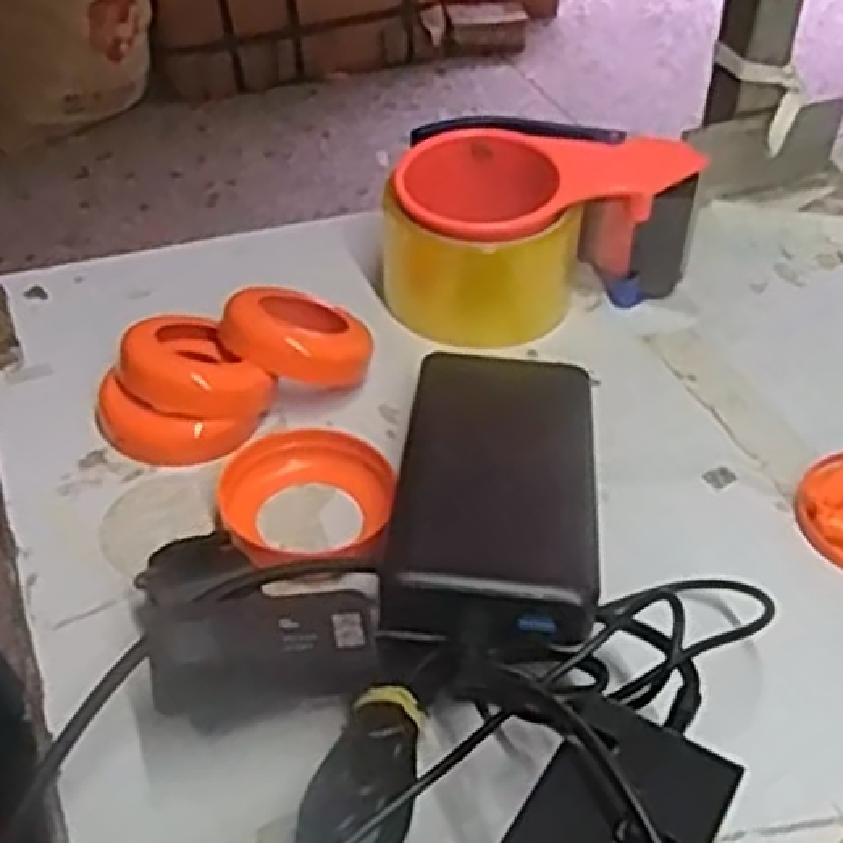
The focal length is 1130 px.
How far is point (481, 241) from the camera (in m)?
0.507
